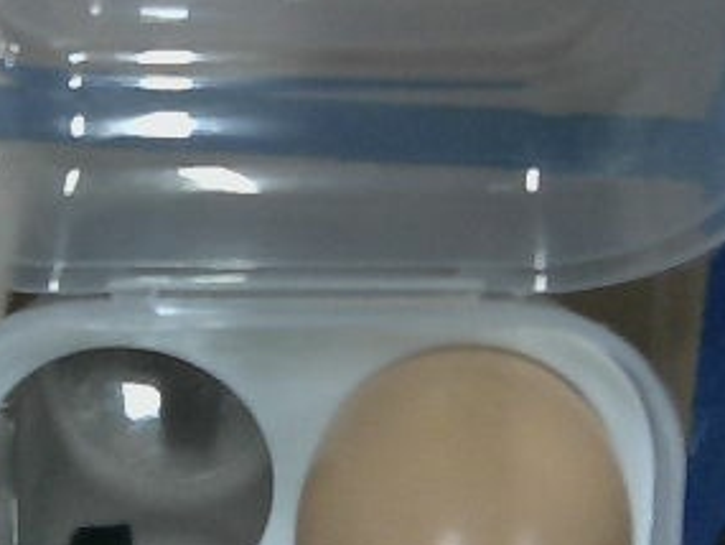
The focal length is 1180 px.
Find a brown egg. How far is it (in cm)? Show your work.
Pixel: (464, 513)
Edges: (298, 542), (629, 542)
Size in the image = 629 - 298 = 331 px
Real size ~ 3.9 cm
Depth = focal length * real size / size in the image = 1180 * 3.9 / 331 = 13.9 cm
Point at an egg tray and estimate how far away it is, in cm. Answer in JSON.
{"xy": [293, 352], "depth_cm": 15.2}
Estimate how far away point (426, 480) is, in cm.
13.4
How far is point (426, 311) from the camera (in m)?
0.151
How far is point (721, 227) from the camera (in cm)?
18.4
